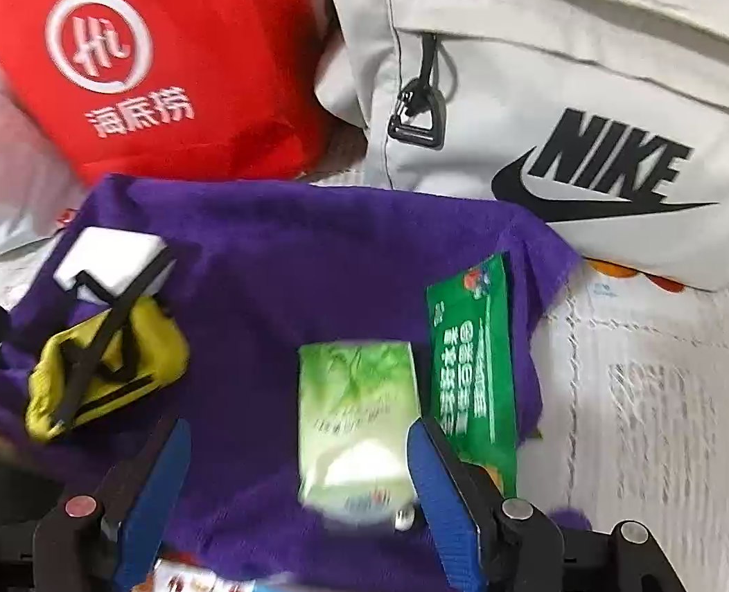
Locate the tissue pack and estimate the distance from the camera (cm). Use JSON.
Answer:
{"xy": [355, 425], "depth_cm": 17.3}

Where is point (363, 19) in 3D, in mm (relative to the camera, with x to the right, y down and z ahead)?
(5, -158, 207)

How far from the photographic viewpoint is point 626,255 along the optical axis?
0.230m

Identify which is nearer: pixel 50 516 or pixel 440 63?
pixel 50 516

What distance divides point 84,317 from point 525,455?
305 mm

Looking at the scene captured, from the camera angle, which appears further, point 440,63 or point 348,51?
point 348,51

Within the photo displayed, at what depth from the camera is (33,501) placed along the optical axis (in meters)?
0.170

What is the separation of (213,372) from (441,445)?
0.173 meters

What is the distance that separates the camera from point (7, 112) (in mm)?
269

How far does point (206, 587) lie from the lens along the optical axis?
165 millimetres

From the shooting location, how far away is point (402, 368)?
0.634 feet

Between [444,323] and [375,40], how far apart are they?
165 mm

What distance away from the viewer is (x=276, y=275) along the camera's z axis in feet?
0.870

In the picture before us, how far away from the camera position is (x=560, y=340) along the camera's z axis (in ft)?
0.741

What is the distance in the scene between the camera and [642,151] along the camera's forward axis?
184mm

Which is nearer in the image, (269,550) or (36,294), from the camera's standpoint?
(269,550)

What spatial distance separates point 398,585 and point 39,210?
417 mm

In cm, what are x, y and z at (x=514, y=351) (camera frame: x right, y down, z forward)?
(7.0, 2.5, 18.9)
